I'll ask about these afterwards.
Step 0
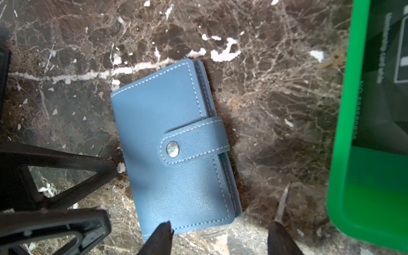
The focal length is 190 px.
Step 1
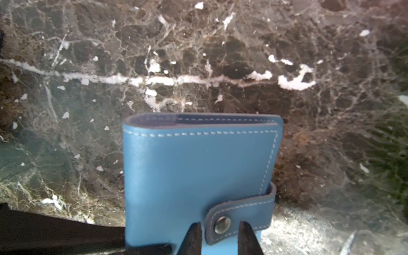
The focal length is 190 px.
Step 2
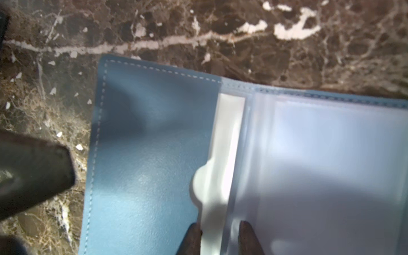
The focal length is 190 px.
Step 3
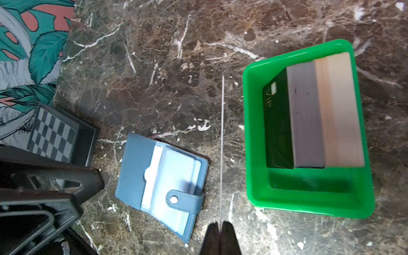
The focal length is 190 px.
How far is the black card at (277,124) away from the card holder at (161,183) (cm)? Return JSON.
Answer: {"value_cm": 18.7}
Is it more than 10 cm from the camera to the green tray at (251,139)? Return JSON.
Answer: {"value": true}
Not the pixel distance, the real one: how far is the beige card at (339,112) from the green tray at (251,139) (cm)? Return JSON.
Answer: {"value_cm": 7.7}
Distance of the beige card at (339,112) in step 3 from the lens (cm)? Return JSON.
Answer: {"value_cm": 14.1}
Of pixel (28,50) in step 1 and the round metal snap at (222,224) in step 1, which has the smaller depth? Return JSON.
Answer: {"value": "round metal snap at (222,224) in step 1"}
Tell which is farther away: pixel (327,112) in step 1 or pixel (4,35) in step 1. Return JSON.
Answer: {"value": "pixel (4,35) in step 1"}
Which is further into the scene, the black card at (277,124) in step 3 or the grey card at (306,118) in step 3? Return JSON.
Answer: {"value": "black card"}
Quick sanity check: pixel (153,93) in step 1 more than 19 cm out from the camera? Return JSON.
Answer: {"value": false}
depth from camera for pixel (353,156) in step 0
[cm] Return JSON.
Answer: {"value_cm": 9.9}
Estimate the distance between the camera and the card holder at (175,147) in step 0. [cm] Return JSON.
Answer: {"value_cm": 12.7}
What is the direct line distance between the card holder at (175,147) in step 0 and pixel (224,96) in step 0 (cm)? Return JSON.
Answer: {"value_cm": 4.6}
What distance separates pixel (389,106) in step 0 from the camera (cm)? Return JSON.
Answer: {"value_cm": 7.6}
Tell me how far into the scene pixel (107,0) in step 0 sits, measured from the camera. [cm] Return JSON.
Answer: {"value_cm": 17.4}
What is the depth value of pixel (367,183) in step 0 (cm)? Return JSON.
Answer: {"value_cm": 9.7}
